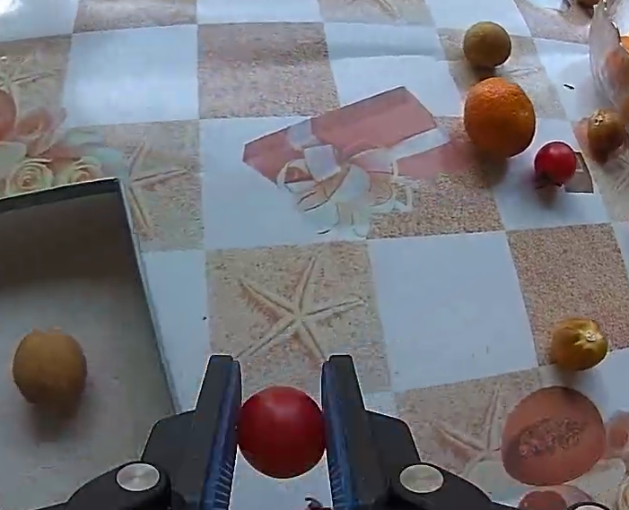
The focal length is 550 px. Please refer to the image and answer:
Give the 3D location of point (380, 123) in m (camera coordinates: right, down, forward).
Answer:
(0.031, -0.062, 0.255)

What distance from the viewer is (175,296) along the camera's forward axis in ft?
0.68

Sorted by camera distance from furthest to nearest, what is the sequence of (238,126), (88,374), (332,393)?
(238,126), (88,374), (332,393)

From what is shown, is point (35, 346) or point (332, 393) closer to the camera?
point (332, 393)

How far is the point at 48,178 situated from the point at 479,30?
22.5cm

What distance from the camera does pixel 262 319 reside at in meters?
0.21

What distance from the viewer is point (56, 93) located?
0.775ft

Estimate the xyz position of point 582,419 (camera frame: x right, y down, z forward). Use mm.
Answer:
(115, 71, 210)

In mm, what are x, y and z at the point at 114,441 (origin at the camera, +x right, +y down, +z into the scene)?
(-69, 66, 178)

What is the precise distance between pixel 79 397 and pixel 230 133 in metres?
0.13

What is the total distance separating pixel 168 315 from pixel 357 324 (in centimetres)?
7.3

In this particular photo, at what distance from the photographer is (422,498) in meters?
0.07

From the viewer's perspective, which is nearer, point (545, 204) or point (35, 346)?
point (35, 346)

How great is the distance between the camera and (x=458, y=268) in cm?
23.0

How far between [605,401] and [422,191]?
0.13m

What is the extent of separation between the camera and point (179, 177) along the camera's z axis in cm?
22.8

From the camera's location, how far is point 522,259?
23.6cm

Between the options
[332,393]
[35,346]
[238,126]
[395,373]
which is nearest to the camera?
[332,393]

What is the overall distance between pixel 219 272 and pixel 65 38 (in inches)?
6.10

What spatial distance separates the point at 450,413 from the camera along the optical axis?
0.668ft

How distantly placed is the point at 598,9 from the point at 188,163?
0.24 meters

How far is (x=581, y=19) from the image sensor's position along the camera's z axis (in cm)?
32.0
